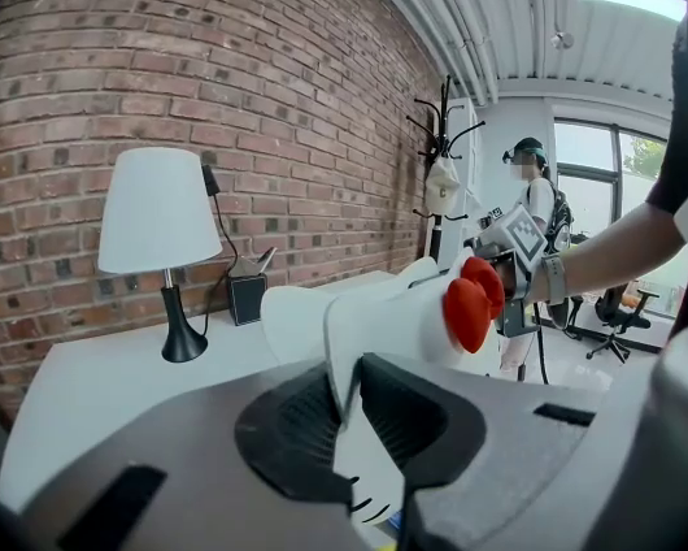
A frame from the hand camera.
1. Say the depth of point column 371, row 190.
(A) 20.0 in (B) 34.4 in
(B)
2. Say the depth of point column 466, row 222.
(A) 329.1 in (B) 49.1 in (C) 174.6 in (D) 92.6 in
(B)
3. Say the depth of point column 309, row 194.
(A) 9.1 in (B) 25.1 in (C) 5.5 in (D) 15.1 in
(B)
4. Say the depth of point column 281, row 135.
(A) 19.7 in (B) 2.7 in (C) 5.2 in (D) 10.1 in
(A)
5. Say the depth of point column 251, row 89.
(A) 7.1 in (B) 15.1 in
(B)
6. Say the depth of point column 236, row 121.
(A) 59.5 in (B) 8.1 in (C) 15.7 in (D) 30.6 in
(C)
